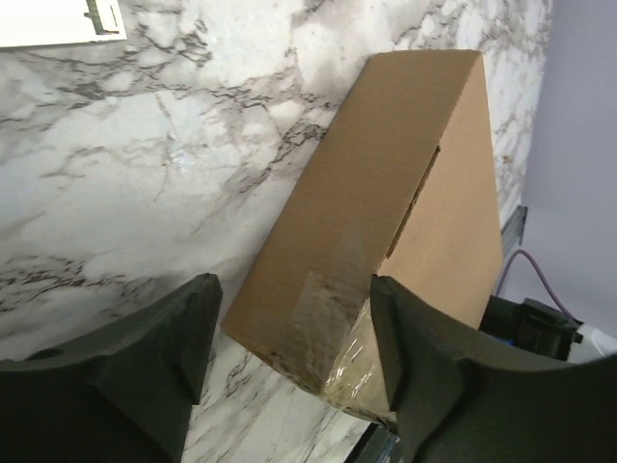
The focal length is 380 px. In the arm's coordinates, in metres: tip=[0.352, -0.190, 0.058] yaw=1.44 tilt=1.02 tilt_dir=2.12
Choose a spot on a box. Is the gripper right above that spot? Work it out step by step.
Box: pixel (392, 198)
Where the gripper would land: (226, 260)
Offset right in the image ≈ 0.051 m
Offset up in the image ≈ 0.029 m
Image right, in the arm's axes = (cos(yaw), sin(yaw)) = (cos(1.44), sin(1.44)) = (0.130, 0.991)
Image up, in the arm's axes = (-sin(yaw), cos(yaw)) = (-0.991, 0.130)
Move = offset right × image right + offset up × image up = 0.051 × (0.130, 0.991) + 0.029 × (-0.991, 0.130) = (-0.022, 0.054) m
Goal = tip + move = (0.352, -0.190) + (-0.022, 0.054) = (0.330, -0.136) m
Length of the move = √((-0.022)² + 0.054²) = 0.058 m
Lined up (within 0.02 m)? 0.058 ≥ 0.02, so no
